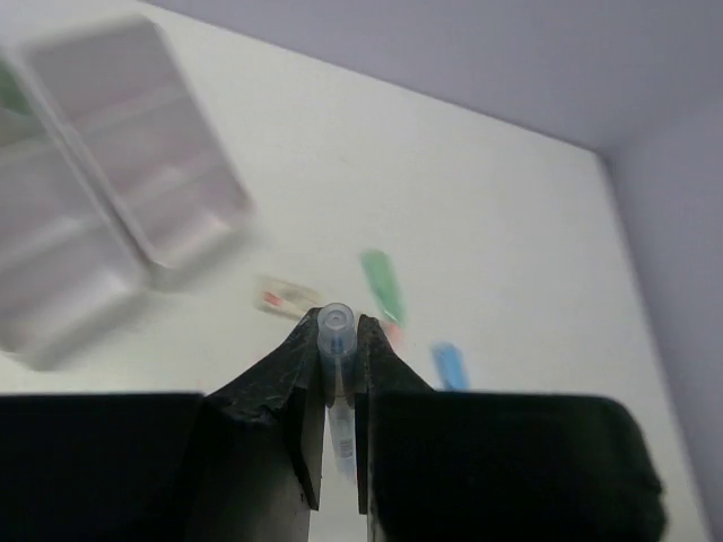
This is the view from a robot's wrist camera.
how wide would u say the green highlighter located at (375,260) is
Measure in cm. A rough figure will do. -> About 3 cm across.
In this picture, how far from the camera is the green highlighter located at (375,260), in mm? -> Around 498 mm.
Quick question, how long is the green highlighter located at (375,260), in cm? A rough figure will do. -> About 9 cm, I think.
